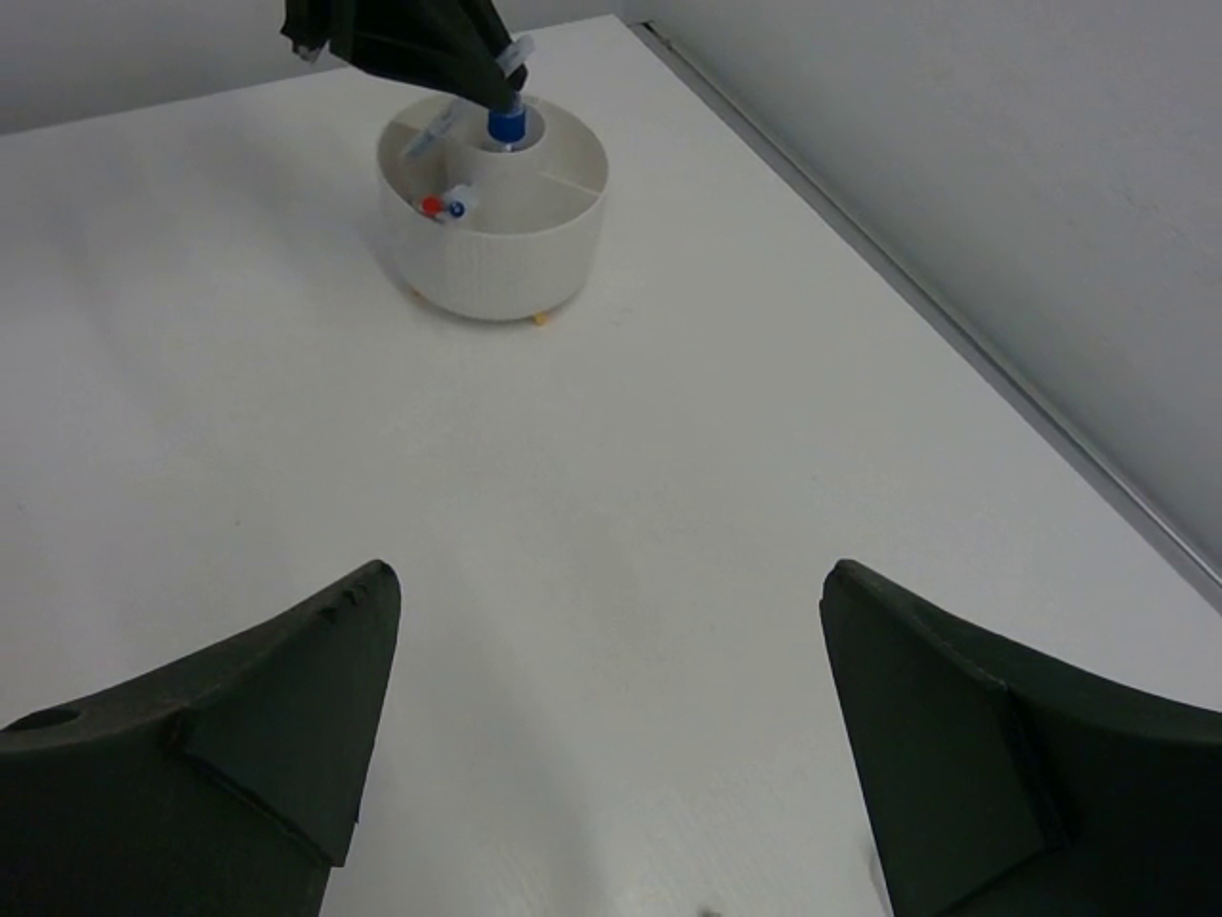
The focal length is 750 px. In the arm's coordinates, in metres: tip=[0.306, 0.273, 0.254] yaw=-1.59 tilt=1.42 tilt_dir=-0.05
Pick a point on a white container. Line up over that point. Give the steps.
White container: pixel (506, 262)
Where the gripper would land: (531, 805)
Offset right in the image: about -0.036 m
Offset up in the image: about 0.295 m
Image right, in the arm's axes = (cos(yaw), sin(yaw)) = (cos(-1.59), sin(-1.59)) = (-0.019, -1.000)
Image up, in the arm's axes = (-sin(yaw), cos(yaw)) = (1.000, -0.019)
Move = offset right * image right + offset up * image up = -0.036 * (-0.019, -1.000) + 0.295 * (1.000, -0.019) = (0.296, 0.030) m
Goal = tip + move = (0.306, 0.273) + (0.296, 0.030) = (0.602, 0.303) m
Length of the move = sqrt(0.296^2 + 0.030^2) = 0.298 m
Lined up already (within 0.02 m)? 0.298 >= 0.02, so no
